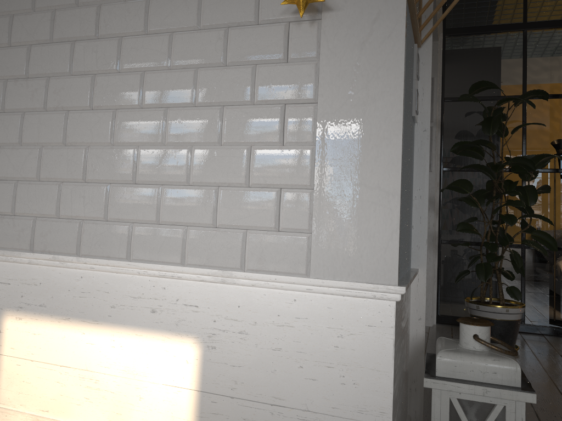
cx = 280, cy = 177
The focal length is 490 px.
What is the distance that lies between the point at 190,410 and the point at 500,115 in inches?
106

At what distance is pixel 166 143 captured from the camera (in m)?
1.49

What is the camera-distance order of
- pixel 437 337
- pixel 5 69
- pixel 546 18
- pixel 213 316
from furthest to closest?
pixel 546 18 > pixel 437 337 > pixel 5 69 > pixel 213 316

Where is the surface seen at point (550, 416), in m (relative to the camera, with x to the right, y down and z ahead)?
(1.10, 0.98, 1.98)

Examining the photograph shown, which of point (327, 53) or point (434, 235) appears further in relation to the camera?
point (434, 235)

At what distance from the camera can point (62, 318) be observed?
157 cm

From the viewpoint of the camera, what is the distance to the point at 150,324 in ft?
4.81

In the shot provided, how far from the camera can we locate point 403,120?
1.28 meters

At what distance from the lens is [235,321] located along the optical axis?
138 centimetres

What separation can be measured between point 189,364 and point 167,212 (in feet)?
1.47

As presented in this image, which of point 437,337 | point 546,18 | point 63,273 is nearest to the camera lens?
point 63,273

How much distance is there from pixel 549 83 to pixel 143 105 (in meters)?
3.34

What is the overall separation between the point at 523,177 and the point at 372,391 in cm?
272

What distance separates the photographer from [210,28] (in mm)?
1481

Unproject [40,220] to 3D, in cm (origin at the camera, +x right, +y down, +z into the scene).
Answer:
(-80, 14, 161)

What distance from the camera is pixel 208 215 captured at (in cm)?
141

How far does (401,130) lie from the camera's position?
126 centimetres

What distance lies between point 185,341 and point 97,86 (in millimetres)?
856

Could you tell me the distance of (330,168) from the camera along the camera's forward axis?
1.31 m

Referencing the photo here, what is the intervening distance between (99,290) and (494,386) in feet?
3.93

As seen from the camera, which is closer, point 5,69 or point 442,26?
point 5,69

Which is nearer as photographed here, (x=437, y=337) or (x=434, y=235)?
(x=437, y=337)

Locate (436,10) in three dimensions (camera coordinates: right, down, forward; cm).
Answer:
(53, -57, 166)
